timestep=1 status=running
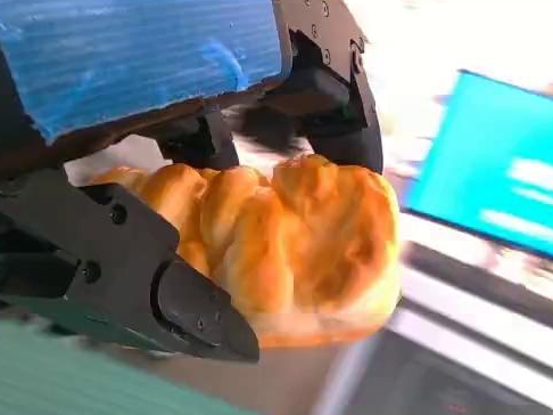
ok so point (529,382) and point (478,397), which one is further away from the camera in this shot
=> Point (478,397)
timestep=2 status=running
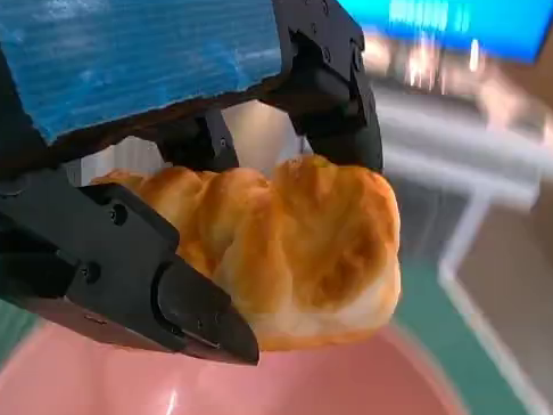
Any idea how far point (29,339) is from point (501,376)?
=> 33.7 cm
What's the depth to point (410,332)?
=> 37.5 cm
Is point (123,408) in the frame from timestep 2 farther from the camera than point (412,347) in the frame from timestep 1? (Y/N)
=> N
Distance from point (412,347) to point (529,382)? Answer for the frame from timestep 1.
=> 25.9 cm
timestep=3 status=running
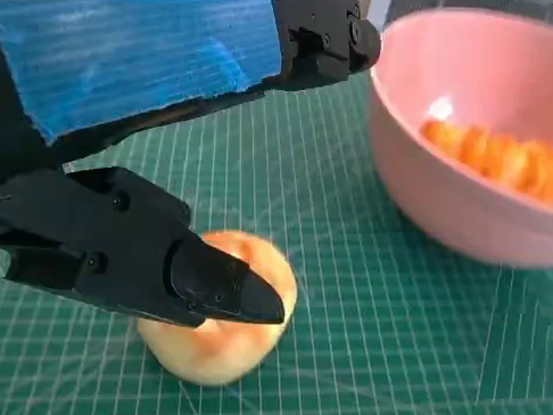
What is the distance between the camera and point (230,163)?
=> 32.3 cm
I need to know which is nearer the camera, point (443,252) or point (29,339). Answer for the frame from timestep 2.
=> Point (29,339)
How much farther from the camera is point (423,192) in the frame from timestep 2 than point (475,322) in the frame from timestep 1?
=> 18.4 cm
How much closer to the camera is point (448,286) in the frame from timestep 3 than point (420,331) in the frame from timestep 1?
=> 65.2 cm
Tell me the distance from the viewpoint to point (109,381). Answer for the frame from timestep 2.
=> 20.3 cm
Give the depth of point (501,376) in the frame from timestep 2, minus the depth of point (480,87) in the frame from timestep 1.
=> -56.7 cm
